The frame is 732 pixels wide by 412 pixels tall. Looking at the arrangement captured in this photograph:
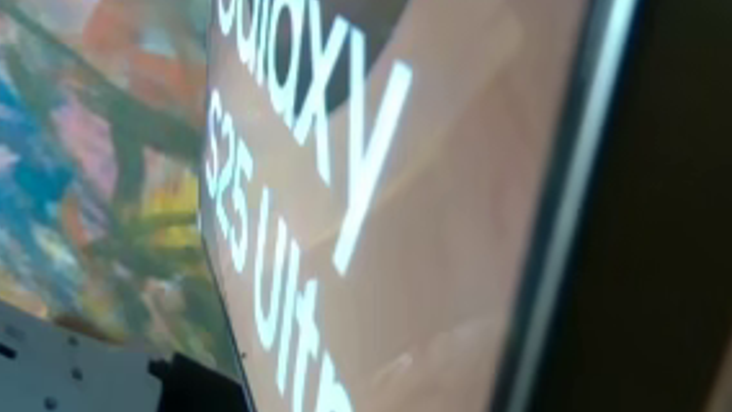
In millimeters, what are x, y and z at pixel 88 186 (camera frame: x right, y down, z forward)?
(-414, -28, 1230)

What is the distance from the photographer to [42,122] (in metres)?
1.142

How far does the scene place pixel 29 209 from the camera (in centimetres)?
131.7

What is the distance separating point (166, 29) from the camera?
0.959m

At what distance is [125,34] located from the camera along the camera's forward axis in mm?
978

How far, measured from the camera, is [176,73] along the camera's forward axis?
39.58 inches

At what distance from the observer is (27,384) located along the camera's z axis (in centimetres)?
31.5

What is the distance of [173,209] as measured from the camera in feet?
4.011

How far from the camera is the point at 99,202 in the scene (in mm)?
1252

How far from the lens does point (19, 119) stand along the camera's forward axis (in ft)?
3.772
